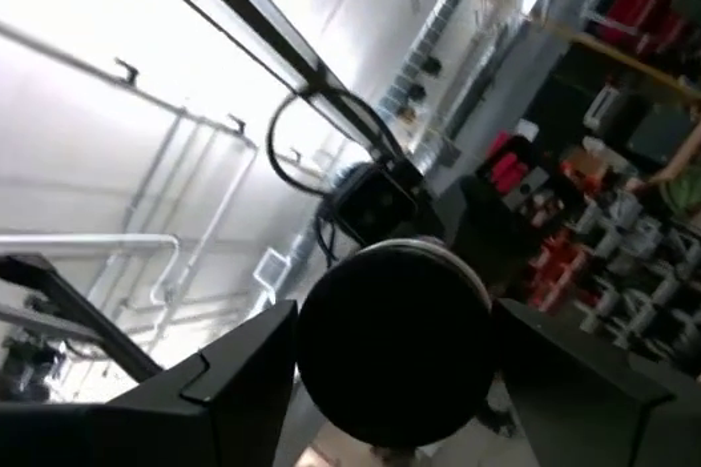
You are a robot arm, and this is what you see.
end effector tip to the dark cap distance: 0.019 meters.
